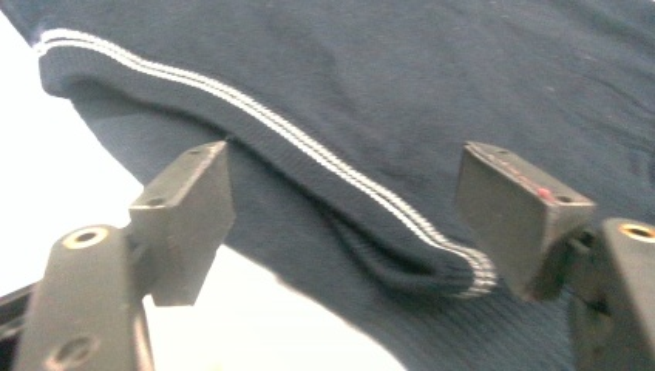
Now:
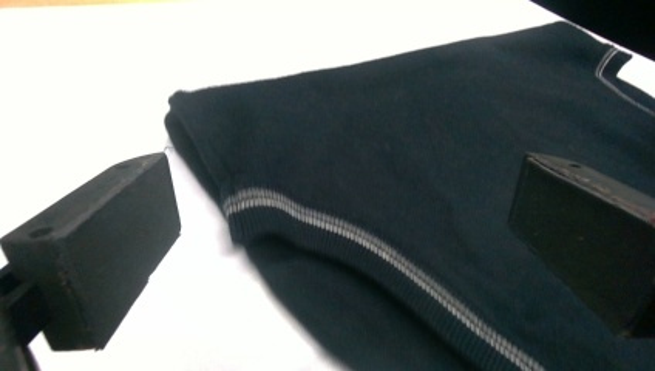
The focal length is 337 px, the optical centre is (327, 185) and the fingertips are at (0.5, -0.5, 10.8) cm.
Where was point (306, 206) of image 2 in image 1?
[147, 58]
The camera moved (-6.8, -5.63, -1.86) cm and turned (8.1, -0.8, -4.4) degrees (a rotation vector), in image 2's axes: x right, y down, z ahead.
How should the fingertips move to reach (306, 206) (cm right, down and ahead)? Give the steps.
In image 1: (147, 58)
Lens distortion: small
Corrected for the turn = (147, 58) rotated by (-8.1, 0.8, 4.4) degrees = (169, 98)
Shift in x = 169 - 306 = -137 px
Pixels from centre = 169 - 327 = -158 px
Depth = (focal length * move right - pixels from centre * move ahead) / shift = (337 * (-6.8) - (-158) * (-1.86)) / (-137) = (-2291.6 - 293.88) / (-137) = -2585.48 / (-137) = 18.9 cm
Right of the camera = (x - centre x) * depth / focal length = (306 - 327) * 18.9 / 337 = -1.2 cm
Down from the camera = (y - centre y) * depth / focal length = (206 - 185) * 18.9 / 337 = 1.2 cm
Offset = (right, down, depth) - fingertips = (-1.2, 1.2, 18.9) - (0.5, -0.5, 10.8) = (-1.7, 1.7, 8.1) cm
Would the fingertips close on that exact spot? no
